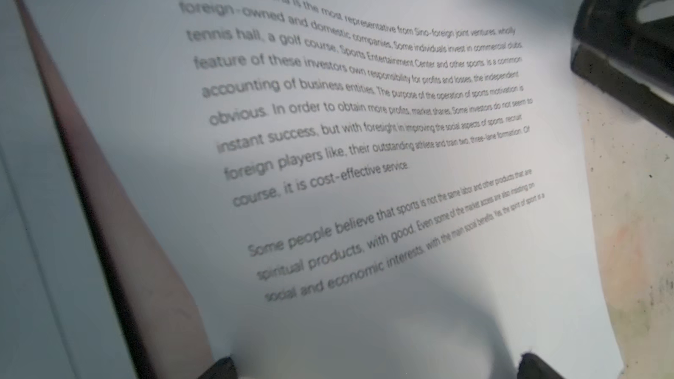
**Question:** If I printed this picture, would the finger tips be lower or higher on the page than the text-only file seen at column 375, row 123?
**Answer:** lower

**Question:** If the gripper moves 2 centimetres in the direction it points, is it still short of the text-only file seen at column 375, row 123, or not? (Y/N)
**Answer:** Y

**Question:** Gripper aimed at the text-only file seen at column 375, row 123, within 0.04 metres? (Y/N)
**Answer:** N

